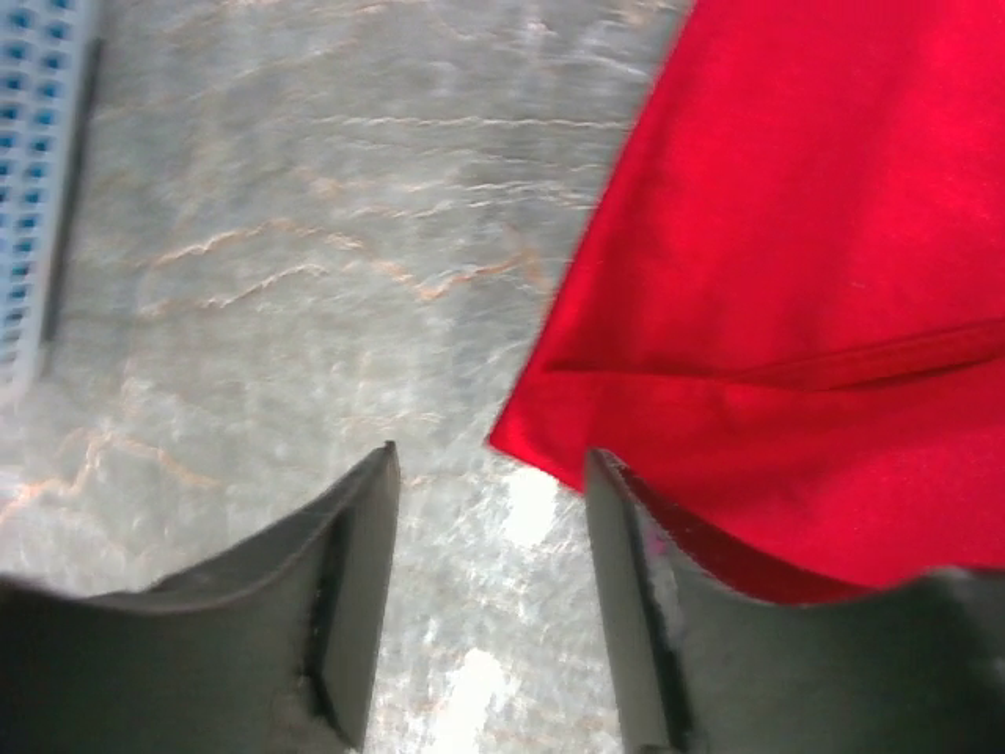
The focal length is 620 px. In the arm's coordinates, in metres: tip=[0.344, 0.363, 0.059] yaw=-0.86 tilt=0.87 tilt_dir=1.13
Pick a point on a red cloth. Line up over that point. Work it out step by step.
Red cloth: pixel (776, 325)
Where the gripper would land: (544, 438)
Offset right in the picture ~ 0.062 m
Offset up in the picture ~ 0.034 m
Picture right, in the arm's axes = (cos(yaw), sin(yaw)) = (cos(-0.86), sin(-0.86)) = (0.652, -0.758)
Picture up, in the arm's axes = (-sin(yaw), cos(yaw)) = (0.758, 0.652)
Move = offset right * picture right + offset up * picture up = 0.062 * (0.652, -0.758) + 0.034 * (0.758, 0.652) = (0.066, -0.025) m
Goal = tip + move = (0.344, 0.363) + (0.066, -0.025) = (0.410, 0.338) m
Length of the move = sqrt(0.066**2 + (-0.025)**2) = 0.071 m
Already lined up (within 0.02 m)? 0.071 >= 0.02, so no
